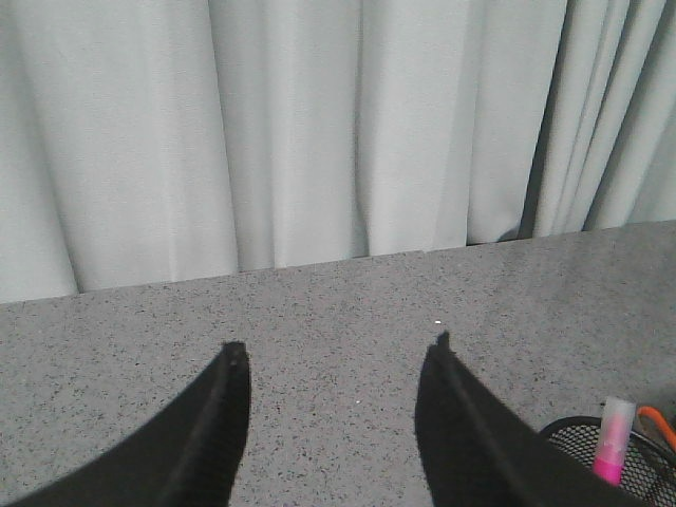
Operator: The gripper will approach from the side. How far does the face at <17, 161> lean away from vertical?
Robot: 1°
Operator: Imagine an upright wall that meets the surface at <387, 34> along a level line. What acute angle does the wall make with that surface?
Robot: 0°
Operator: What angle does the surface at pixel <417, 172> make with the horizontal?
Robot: 88°
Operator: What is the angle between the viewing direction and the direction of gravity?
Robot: 57°
